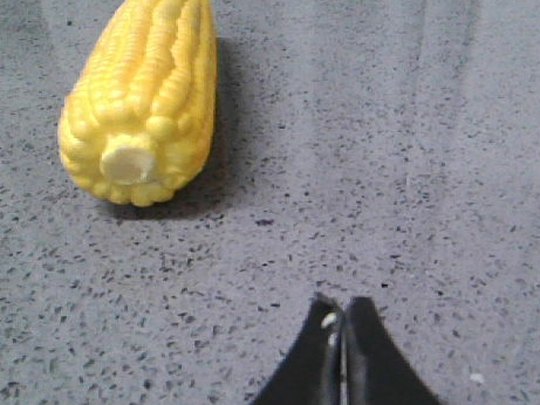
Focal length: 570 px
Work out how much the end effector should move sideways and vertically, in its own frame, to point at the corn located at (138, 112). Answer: left: 6.3cm, then up: 2.8cm
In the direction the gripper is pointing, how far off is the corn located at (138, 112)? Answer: around 7.9cm
